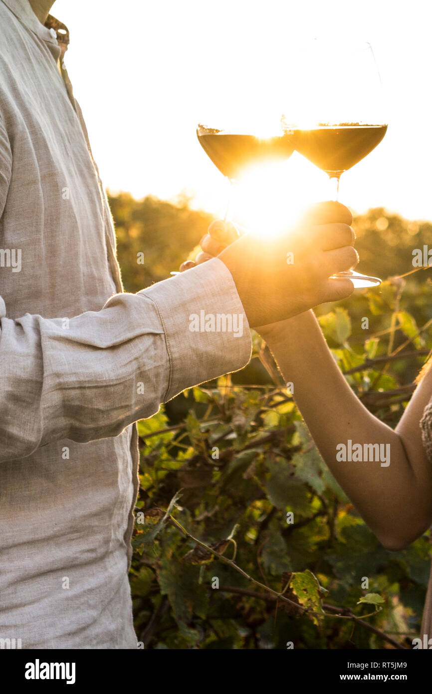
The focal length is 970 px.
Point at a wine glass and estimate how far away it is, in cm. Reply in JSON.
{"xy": [335, 112], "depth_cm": 82.1}
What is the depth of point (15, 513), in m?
0.759
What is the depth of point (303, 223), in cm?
76.5
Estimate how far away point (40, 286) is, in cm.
79.3
